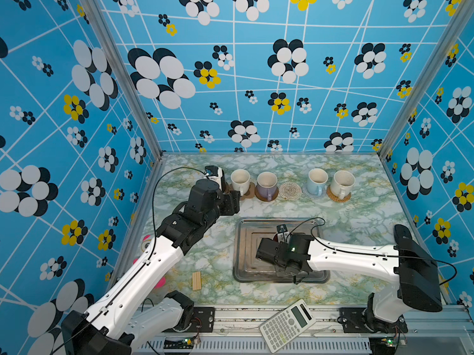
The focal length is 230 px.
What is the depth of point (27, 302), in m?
0.561
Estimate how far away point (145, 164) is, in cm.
115.0
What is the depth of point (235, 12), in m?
0.789
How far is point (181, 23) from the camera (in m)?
0.808
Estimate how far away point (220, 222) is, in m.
0.978
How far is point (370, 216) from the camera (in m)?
0.994
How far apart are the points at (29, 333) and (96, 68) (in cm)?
78.9
